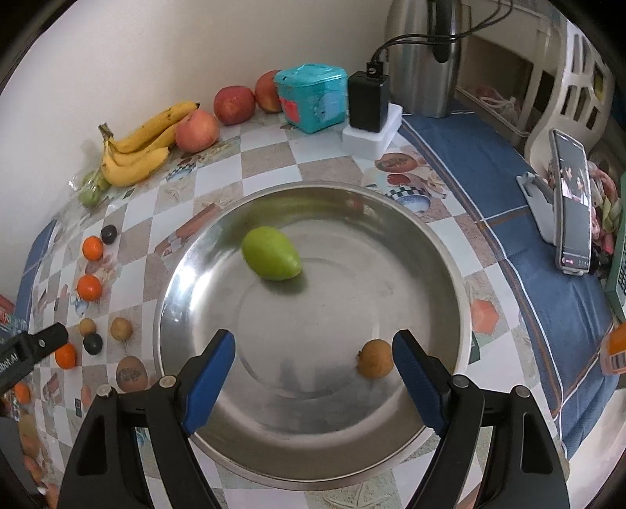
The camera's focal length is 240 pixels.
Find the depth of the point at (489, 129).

Roughly 284 millimeters.

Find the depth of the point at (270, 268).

Roughly 176 millimeters.

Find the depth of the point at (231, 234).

Roughly 207 millimeters.

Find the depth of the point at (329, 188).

Roughly 200 millimeters.

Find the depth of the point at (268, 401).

Roughly 157 millimeters.

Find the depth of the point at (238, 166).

Roughly 278 millimeters.

